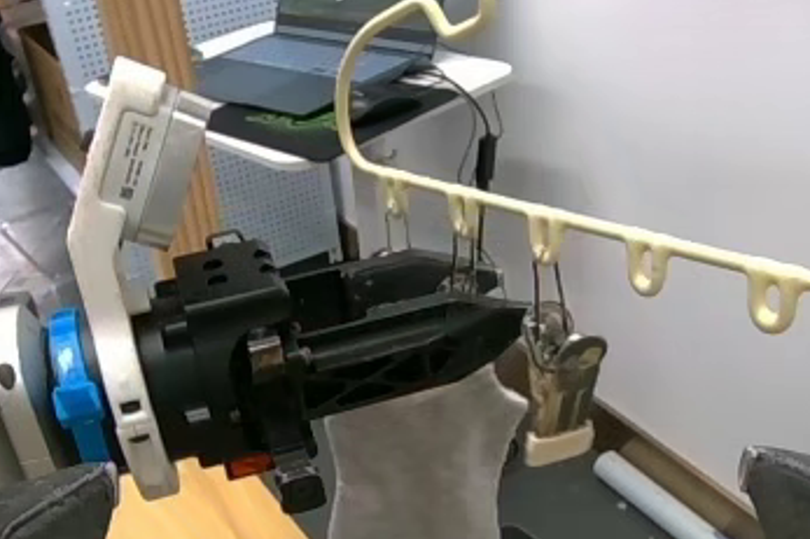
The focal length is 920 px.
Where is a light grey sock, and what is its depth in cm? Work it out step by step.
Location: (414, 530)
Edge pixels: (333, 519), (499, 522)
Span in pixels = √((499 - 333)² + (522 - 519)²) = 166 px
Real span ≈ 6.9 cm
Distance = focal length · real span / span in pixels = 920 · 6.9 / 166 = 38.2 cm
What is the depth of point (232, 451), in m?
0.261
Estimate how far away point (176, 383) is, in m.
0.246
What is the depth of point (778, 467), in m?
0.100
